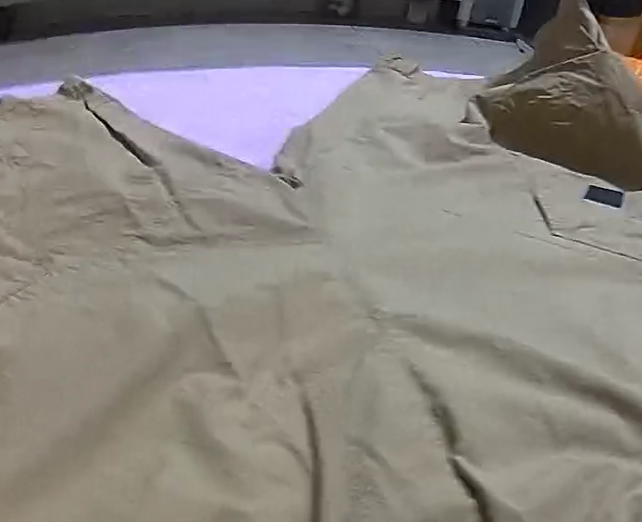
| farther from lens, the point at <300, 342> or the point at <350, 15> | the point at <350, 15> |
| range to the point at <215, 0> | 230.3 centimeters |
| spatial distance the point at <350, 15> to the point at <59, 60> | 104.7 centimeters |
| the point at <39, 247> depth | 33.8 centimeters |
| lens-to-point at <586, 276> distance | 35.6 centimeters |
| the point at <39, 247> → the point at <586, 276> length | 28.9 centimeters |
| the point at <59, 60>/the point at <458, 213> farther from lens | the point at <59, 60> |
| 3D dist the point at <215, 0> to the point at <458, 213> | 215.6 centimeters |
